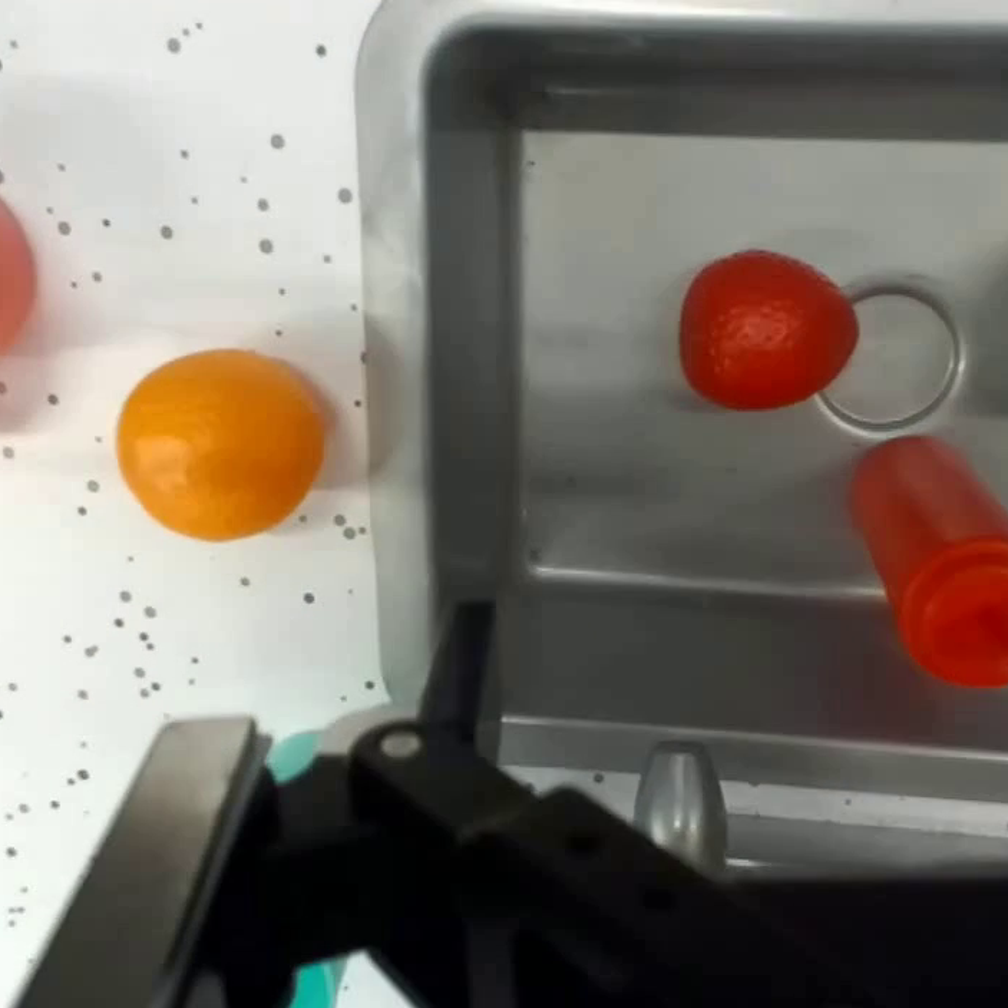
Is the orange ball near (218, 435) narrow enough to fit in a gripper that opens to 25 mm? nope
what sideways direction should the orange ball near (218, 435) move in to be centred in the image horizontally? right
